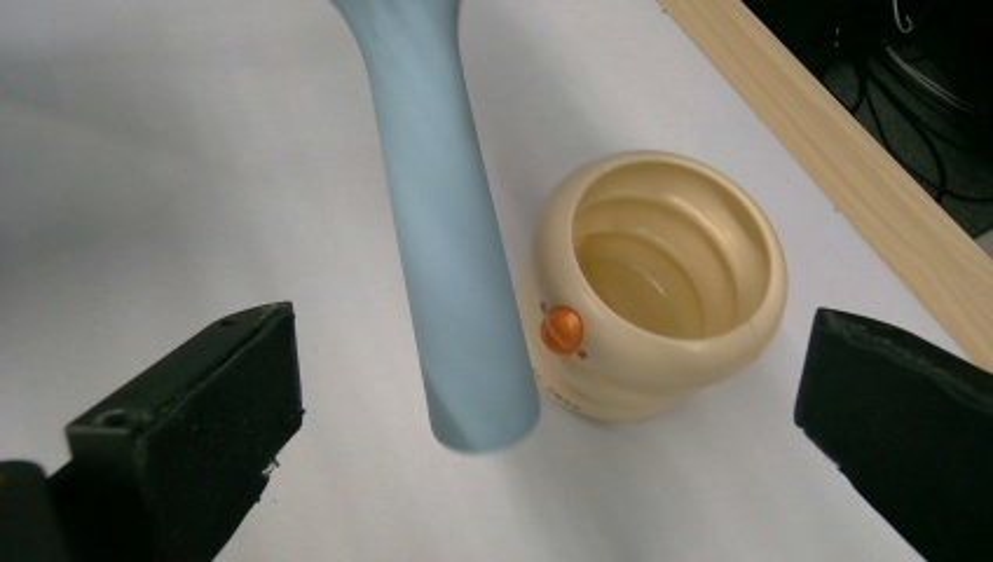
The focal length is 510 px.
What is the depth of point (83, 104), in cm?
31.5
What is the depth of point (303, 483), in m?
0.239
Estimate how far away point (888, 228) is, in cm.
35.0
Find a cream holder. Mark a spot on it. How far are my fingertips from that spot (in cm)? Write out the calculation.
Where the fingertips would meet: pixel (536, 310), depth ~ 11.2 cm
Cream holder: pixel (652, 284), depth ~ 24.1 cm
Forward = object depth - fingertip depth = 24.1 - 11.2 = 12.9 cm
Right of the fingertips ~ 6.5 cm
Down from the fingertips ~ -0.5 cm
Straight-line distance = sqrt(forward**2 + right**2 + down**2) = sqrt(12.9**2 + 6.5**2 + (-0.5)**2) = 14.5 cm
